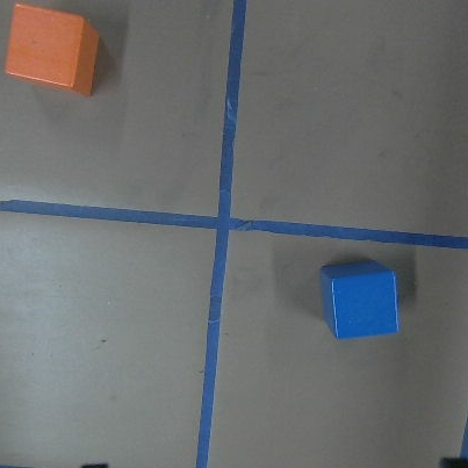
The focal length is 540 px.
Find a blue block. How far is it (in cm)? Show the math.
Location: (359, 290)
Endpoints: (356, 262), (364, 336)
Size in the image = √((364 - 356)² + (336 - 262)²) = 74 px
True size ≈ 6.1 cm
Distance from the camera = focal length · true size / size in the image = 540 · 6.1 / 74 = 44.5 cm
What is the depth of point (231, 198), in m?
0.440
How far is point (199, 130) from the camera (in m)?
0.430
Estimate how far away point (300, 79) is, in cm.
42.4
